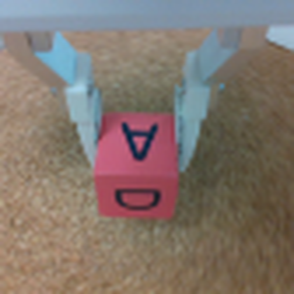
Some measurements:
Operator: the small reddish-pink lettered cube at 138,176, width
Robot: It measures about 3.5 centimeters.
